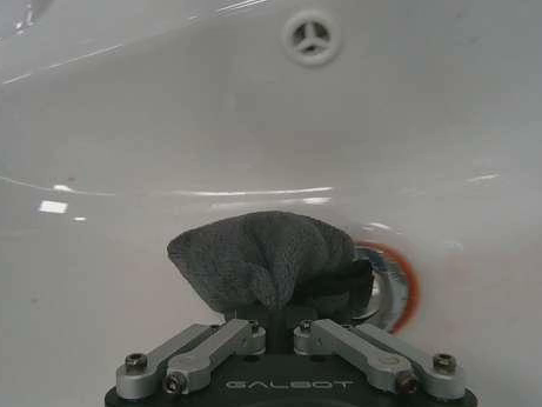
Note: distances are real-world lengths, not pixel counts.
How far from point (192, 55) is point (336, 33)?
7.5 centimetres

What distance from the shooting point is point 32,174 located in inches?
11.16

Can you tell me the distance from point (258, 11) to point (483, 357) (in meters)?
0.20

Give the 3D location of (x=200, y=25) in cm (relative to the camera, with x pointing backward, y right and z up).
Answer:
(-22.9, -3.5, 8.9)

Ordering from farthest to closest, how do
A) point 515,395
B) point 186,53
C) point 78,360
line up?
point 78,360 → point 186,53 → point 515,395

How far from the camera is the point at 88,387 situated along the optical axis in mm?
255

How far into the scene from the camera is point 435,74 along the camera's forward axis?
219 mm

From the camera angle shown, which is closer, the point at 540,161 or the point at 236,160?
the point at 540,161

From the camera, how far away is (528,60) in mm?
207

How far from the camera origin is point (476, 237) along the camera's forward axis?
9.52 inches

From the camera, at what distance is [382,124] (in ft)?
0.79

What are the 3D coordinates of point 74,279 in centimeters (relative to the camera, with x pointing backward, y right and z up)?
(-28.2, -12.3, -4.8)

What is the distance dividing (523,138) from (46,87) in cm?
25.7

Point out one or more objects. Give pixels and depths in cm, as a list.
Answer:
- round drain [394,280]: 24.6 cm
- dark grey towel [253,257]: 21.3 cm

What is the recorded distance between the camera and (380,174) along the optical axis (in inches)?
10.18

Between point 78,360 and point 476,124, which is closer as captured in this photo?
point 476,124

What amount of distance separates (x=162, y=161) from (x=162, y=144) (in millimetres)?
12

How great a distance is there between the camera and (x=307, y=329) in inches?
6.35
